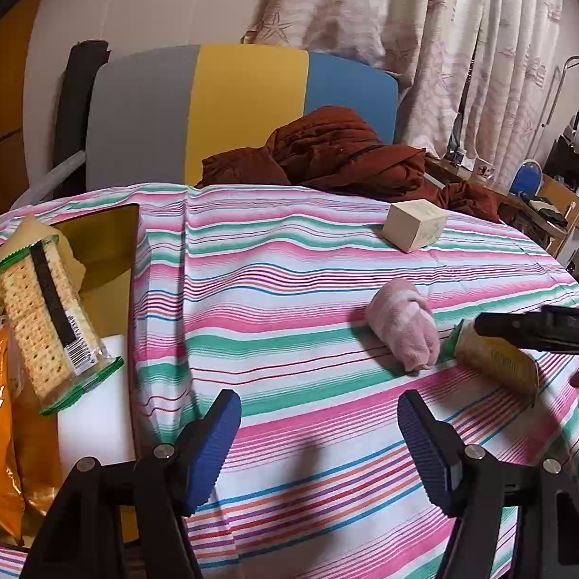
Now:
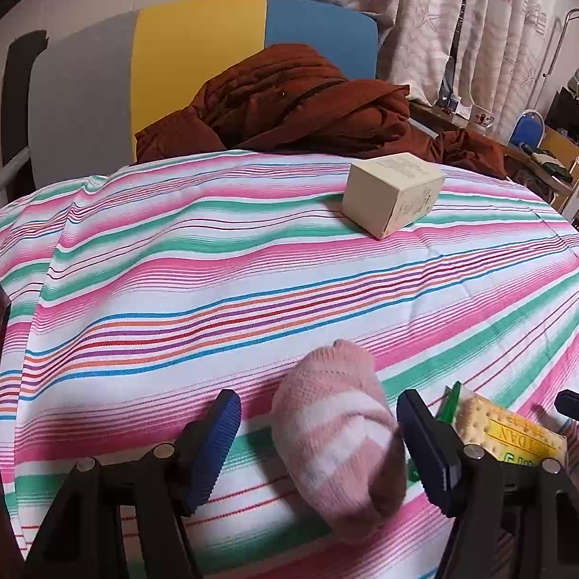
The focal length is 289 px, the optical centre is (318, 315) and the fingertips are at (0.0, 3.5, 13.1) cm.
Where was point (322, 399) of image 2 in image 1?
[400, 291]
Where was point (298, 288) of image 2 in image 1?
[364, 270]
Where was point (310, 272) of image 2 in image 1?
[369, 264]
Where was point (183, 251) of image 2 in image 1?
[293, 241]
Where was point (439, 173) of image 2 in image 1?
[445, 214]
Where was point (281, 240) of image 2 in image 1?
[349, 245]
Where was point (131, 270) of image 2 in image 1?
[262, 245]
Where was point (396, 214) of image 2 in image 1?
[417, 237]
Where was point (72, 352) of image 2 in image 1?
[228, 280]
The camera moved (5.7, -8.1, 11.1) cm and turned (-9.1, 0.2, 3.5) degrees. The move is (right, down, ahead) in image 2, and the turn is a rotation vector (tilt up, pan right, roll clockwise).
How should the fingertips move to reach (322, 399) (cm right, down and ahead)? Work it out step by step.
Same point in image 1: (400, 291)
Lens distortion: small
With the camera's turn undone = (400, 291) rotated by (9.1, -0.2, -3.5) degrees = (398, 239)
Disparity in y = 239 − 399 = -160 px
Pixels from centre = 239 − 315 = -76 px
Depth = (focal length × move down − pixels from centre × move ahead) ÷ disparity = (289 × (-8.1) − (-76) × 11.1) ÷ (-160) = (-2340.9 − (-843.6)) ÷ (-160) = -1497.3 ÷ (-160) = 9.4 cm
Right of the camera = (x − centre x) × depth ÷ focal length = (322 − 318) × 9.4 ÷ 289 = 0.1 cm
Down from the camera = (y − centre y) × depth ÷ focal length = (399 − 315) × 9.4 ÷ 289 = 2.7 cm
From the fingertips = (right, down, depth) − fingertips = (0.1, 2.7, 9.4) − (0.0, 3.5, 13.1) = (0.1, -0.8, -3.7) cm
Between the fingers? maybe
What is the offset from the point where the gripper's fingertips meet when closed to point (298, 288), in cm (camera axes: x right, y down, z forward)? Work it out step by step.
Same point in image 1: (364, 270)
Lens distortion: small
With the camera's turn undone = (364, 270) rotated by (9.1, -0.2, -3.5) degrees = (360, 219)
Disparity in y = 219 − 288 = -69 px
Pixels from centre = 219 − 315 = -96 px
Depth = (focal length × move down − pixels from centre × move ahead) ÷ disparity = (289 × (-8.1) − (-96) × 11.1) ÷ (-69) = (-2340.9 − (-1065.6)) ÷ (-69) = -1275.3 ÷ (-69) = 18.5 cm
Right of the camera = (x − centre x) × depth ÷ focal length = (298 − 318) × 18.5 ÷ 289 = -1.3 cm
Down from the camera = (y − centre y) × depth ÷ focal length = (288 − 315) × 18.5 ÷ 289 = -1.7 cm
From the fingertips = (right, down, depth) − fingertips = (-1.3, -1.7, 18.5) − (0.0, 3.5, 13.1) = (-1.3, -5.2, 5.4) cm
Between the fingers? no
